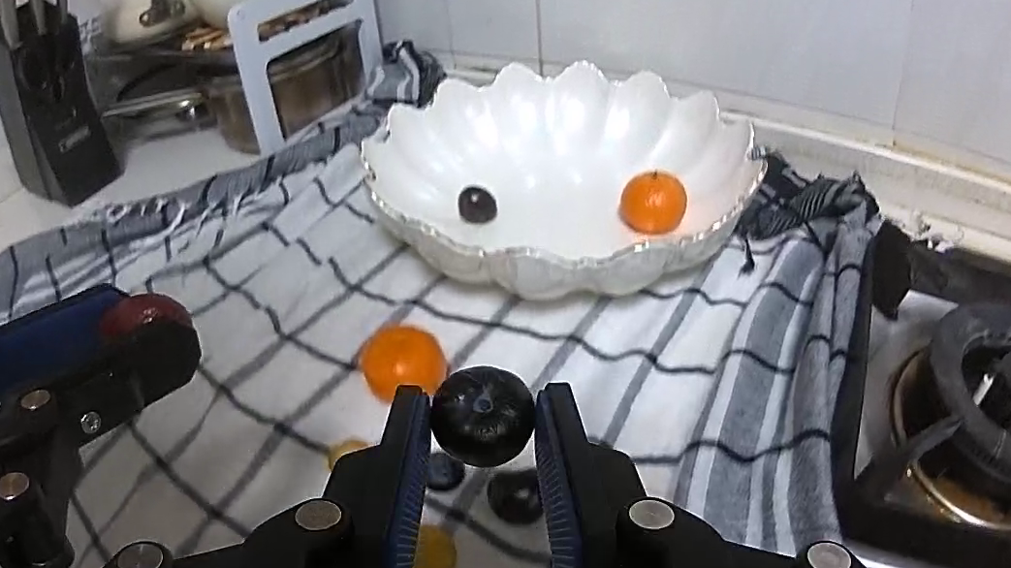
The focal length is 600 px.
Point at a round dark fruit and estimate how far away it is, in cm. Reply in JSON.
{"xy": [481, 413], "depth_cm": 12.0}
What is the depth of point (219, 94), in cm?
55.3
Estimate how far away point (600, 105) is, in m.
0.510
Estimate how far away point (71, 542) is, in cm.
23.4
